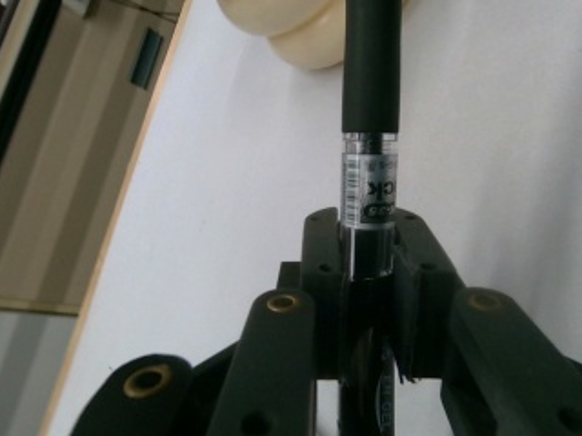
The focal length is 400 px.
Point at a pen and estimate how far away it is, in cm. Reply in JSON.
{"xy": [370, 109], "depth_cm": 7.7}
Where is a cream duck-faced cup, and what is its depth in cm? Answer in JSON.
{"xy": [297, 35], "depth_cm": 19.4}
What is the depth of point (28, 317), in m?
1.233
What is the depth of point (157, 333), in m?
0.282
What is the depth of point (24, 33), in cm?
117.9
